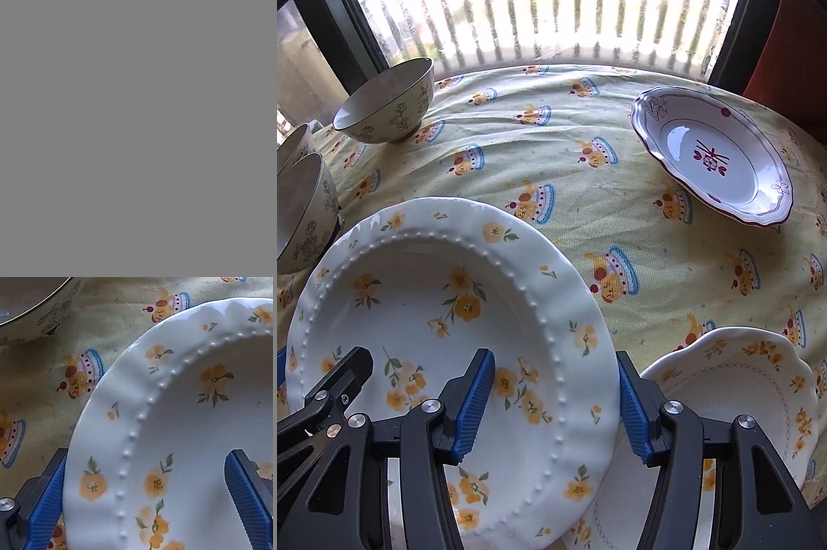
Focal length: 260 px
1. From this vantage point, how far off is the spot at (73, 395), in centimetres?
The estimated depth of the spot at (73, 395) from the camera is 18.1 centimetres.
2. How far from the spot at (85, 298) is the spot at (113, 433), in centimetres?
The actual distance between the spot at (113, 433) and the spot at (85, 298) is close to 14.7 centimetres.
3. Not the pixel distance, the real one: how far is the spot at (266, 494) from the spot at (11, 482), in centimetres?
The distance of the spot at (266, 494) from the spot at (11, 482) is about 16.1 centimetres.
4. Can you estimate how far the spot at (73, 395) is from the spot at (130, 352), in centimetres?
The real-world distance between the spot at (130, 352) and the spot at (73, 395) is approximately 8.0 centimetres.
